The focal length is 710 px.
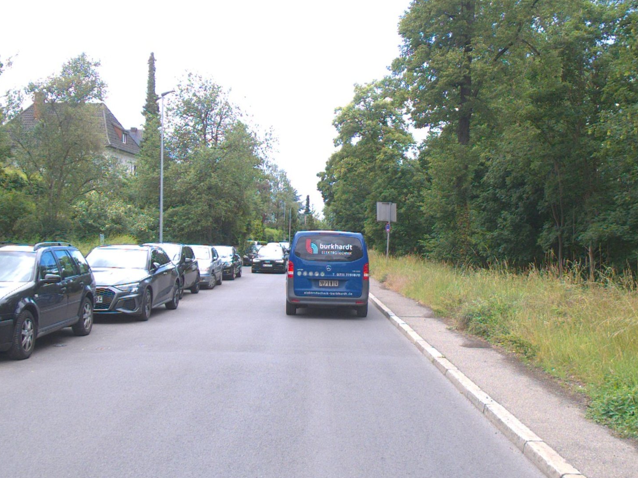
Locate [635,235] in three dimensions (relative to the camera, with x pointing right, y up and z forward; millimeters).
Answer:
(12457, 113, 27761)

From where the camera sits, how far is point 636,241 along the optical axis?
27662 mm

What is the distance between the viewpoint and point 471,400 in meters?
7.32

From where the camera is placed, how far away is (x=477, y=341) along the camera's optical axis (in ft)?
38.4

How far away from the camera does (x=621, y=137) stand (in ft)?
64.6

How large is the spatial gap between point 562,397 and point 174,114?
47141 mm

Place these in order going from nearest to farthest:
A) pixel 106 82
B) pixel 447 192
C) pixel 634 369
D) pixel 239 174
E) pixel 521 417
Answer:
1. pixel 521 417
2. pixel 634 369
3. pixel 447 192
4. pixel 106 82
5. pixel 239 174

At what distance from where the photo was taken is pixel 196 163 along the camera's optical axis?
4962 centimetres

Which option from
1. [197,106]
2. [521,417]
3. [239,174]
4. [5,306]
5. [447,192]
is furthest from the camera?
[239,174]

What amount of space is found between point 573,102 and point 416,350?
915 inches

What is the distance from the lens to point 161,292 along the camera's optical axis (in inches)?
607

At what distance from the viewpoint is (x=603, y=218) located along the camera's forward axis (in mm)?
29080

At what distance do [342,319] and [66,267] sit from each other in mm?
6194

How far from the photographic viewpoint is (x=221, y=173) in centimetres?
5053

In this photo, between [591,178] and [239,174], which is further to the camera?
[239,174]

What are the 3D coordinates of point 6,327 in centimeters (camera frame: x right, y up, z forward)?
(-382, -104, 883)

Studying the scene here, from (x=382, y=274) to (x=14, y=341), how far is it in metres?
23.9

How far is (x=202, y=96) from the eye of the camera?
5129 cm

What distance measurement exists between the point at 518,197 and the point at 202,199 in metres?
25.4

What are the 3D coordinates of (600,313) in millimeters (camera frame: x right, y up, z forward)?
(3524, -886, 8847)

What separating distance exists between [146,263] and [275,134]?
39.9 meters

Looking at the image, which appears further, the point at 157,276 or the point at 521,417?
the point at 157,276

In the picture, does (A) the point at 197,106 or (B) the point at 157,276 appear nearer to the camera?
(B) the point at 157,276
